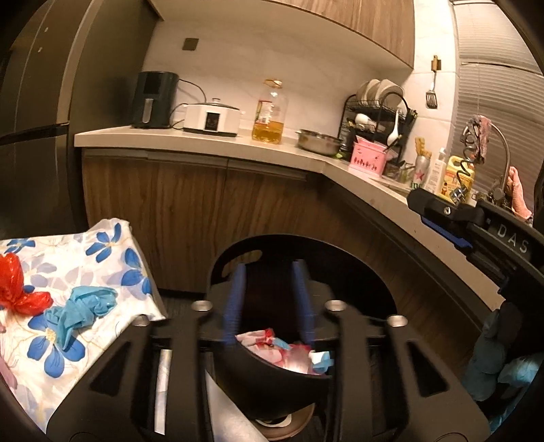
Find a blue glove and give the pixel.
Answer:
[321, 360]

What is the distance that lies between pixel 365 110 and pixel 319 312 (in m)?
1.244

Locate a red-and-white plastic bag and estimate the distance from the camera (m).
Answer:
(272, 343), 0.293 m

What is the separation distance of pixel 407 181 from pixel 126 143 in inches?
49.41

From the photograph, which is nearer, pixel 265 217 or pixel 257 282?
pixel 257 282

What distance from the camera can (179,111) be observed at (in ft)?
3.159

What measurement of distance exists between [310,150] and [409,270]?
84.3 centimetres

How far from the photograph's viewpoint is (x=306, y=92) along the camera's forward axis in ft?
3.621

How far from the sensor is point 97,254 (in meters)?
0.265

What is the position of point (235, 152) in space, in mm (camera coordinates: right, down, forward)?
(-111, -208, 652)

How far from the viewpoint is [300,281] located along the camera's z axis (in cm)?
10.1

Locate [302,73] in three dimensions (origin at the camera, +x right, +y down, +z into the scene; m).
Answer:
(0.201, -0.872, 1.042)

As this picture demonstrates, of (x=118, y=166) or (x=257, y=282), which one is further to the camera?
(x=118, y=166)

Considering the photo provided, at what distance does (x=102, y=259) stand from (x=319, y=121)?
130.3 centimetres

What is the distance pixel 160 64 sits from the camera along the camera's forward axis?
33.33 inches

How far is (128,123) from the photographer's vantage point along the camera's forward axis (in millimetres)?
883

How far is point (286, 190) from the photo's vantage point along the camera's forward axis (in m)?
0.760

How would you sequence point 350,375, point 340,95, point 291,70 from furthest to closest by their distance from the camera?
point 340,95
point 291,70
point 350,375

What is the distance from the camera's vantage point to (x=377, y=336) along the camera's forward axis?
0.063 meters

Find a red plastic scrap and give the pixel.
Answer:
(17, 289)

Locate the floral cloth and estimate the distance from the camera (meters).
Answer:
(112, 258), 0.268 meters

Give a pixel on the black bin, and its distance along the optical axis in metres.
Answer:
(236, 254), 0.267 metres
